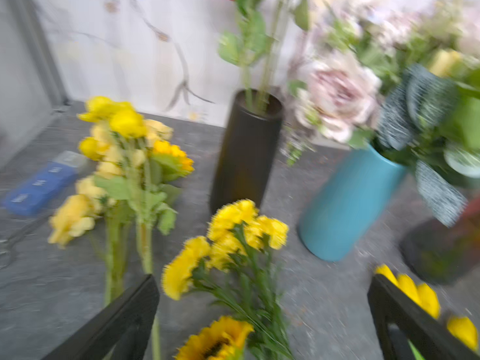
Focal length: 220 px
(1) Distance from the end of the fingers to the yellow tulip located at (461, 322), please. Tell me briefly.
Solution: Approximately 43.1 centimeters.
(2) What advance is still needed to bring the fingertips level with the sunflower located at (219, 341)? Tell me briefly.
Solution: Roughly 7.2 centimeters ahead of the tips.
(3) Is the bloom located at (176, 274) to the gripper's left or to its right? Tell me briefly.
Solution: Should be left.
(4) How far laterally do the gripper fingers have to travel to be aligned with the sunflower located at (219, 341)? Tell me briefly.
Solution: It comes to 4.6 centimeters to the left.
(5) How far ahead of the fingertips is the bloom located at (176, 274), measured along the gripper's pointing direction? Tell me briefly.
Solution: 11.1 centimeters forward.
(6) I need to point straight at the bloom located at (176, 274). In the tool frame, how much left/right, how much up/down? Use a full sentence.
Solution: It's 9.9 centimeters to the left and 13.6 centimeters down in the gripper's frame.
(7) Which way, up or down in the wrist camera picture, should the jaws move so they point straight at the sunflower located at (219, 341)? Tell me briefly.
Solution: Move down in the image.
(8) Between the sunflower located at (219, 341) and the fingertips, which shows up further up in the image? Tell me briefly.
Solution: In the image, the fingertips appear further up.
